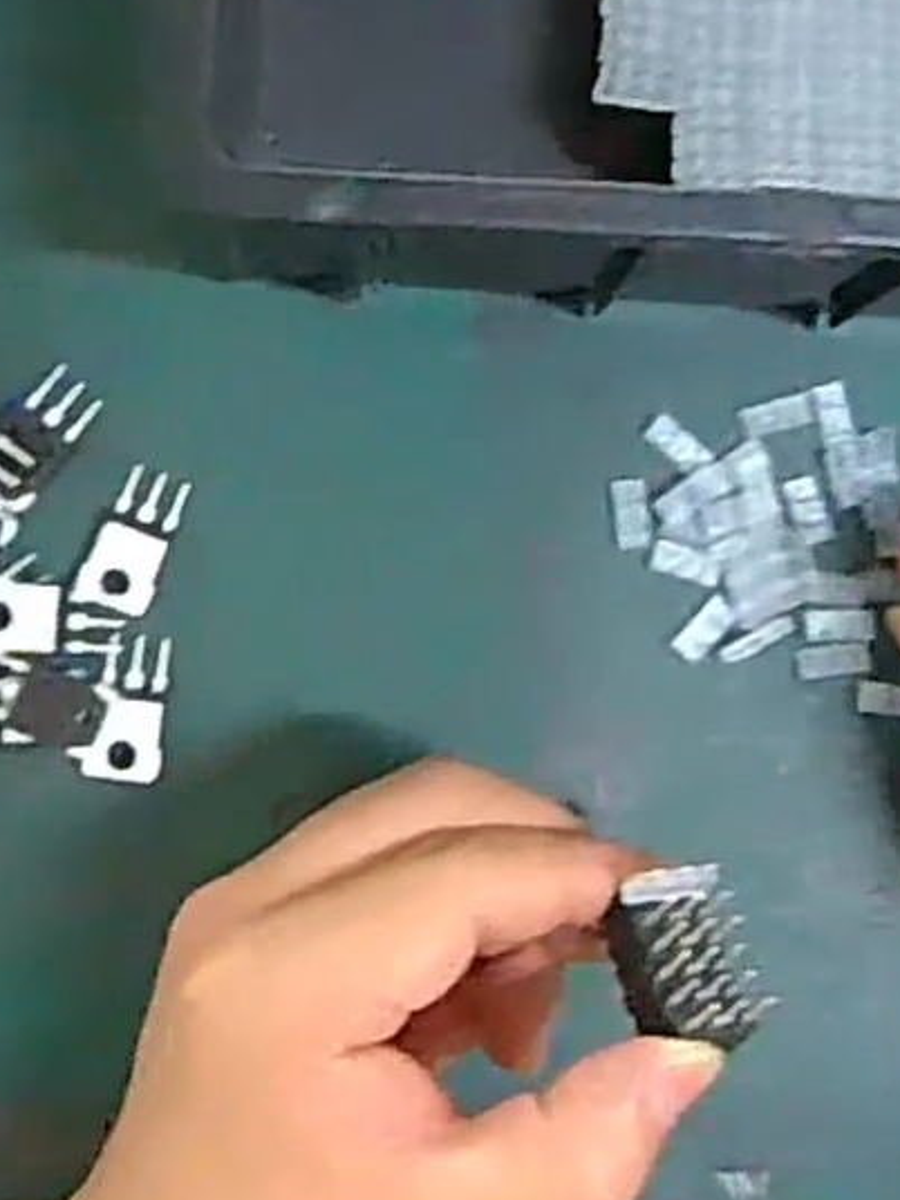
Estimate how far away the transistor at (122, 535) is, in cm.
31.6
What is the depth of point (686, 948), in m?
0.252
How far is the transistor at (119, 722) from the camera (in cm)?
31.4
